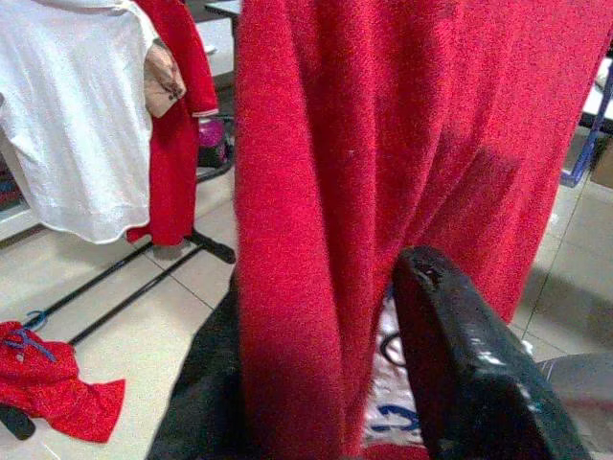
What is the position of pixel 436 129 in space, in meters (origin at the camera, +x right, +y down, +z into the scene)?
(0.026, -0.021, 0.080)

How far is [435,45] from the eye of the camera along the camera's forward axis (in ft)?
0.244

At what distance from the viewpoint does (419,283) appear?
0.078 metres

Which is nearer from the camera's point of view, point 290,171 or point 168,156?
point 290,171

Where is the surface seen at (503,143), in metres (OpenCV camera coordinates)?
(0.052, -0.024, 0.104)

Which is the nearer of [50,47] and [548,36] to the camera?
[548,36]

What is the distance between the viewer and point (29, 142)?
2.690 feet

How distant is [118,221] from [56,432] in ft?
1.557

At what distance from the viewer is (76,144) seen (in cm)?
82.4

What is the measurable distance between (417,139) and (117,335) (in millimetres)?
1087

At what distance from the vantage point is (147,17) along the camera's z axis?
74.2cm

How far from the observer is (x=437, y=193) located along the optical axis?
9.6cm

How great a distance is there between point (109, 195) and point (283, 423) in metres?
0.980

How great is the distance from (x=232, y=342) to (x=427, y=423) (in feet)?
0.122

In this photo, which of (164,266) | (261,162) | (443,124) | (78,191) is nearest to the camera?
(261,162)

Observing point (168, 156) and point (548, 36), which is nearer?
point (548, 36)

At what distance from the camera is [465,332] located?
6.4 centimetres

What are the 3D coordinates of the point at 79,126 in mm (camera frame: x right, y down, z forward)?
(-486, -223, 813)

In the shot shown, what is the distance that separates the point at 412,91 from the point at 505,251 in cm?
7.1

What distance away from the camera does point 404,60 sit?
76mm

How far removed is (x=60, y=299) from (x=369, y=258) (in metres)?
1.217

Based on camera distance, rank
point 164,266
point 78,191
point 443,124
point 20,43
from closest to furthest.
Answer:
1. point 443,124
2. point 20,43
3. point 78,191
4. point 164,266

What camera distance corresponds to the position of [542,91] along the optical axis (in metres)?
0.109
